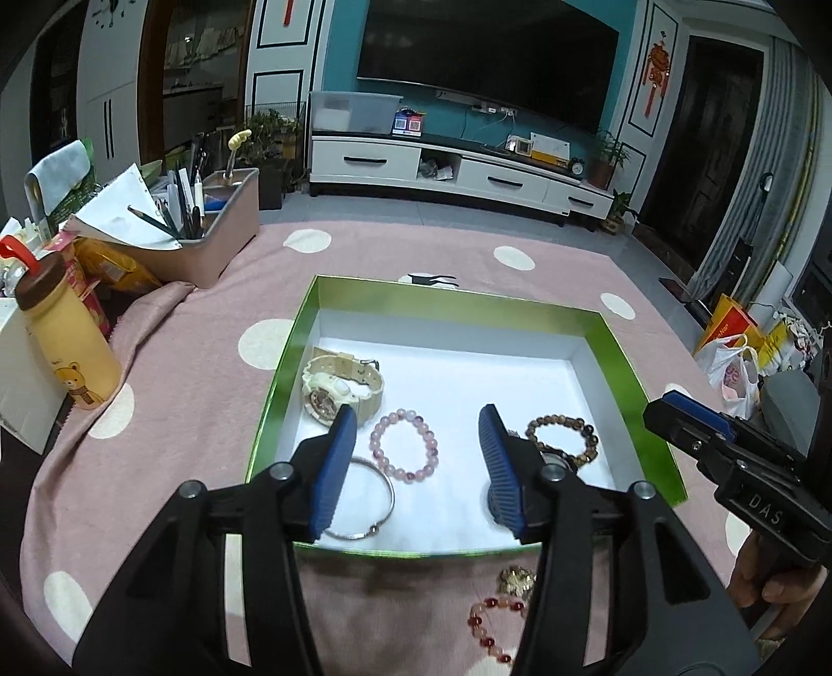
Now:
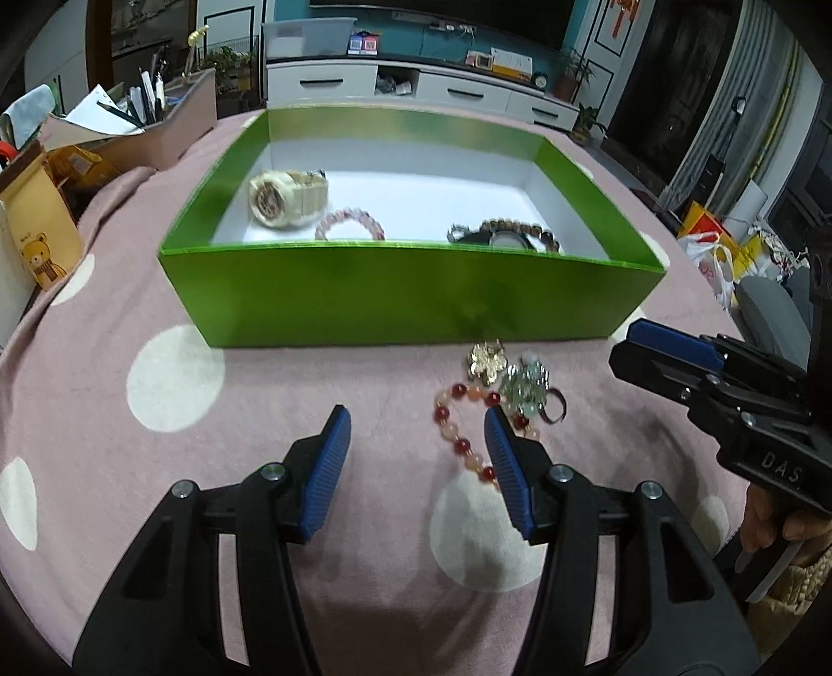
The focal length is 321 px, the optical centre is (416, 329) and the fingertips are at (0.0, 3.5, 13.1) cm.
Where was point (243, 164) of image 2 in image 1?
[299, 346]
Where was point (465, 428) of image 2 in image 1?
[492, 629]
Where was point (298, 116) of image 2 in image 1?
[352, 290]
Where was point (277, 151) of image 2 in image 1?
[327, 318]
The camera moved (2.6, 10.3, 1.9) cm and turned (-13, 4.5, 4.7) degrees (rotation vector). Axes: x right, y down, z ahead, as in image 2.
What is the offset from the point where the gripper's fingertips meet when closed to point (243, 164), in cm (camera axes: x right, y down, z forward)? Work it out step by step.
Same point in image 1: (299, 346)
Lens distortion: too large to triangulate
Depth by eye ≈ 18.6 cm
Right of the camera ≈ -12.7 cm
Down from the camera ≈ -12.1 cm
From the fingertips = (right, down, depth) - fingertips = (-12.7, -12.1, 18.6) - (0.0, 3.5, 13.1) = (-12.7, -15.6, 5.5) cm
Is that point where the fingertips would close? no
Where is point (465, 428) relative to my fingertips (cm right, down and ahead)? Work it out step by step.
Same point in image 1: (492, 629)
Lens distortion: too large to triangulate
Depth by eye ≈ 15.7 cm
Right of the camera ≈ 2.5 cm
Down from the camera ≈ 5.1 cm
From the fingertips = (right, down, depth) - fingertips = (2.5, 5.1, 15.7) - (0.0, 3.5, 13.1) = (2.5, 1.6, 2.6) cm
Is that point where the fingertips would close? no
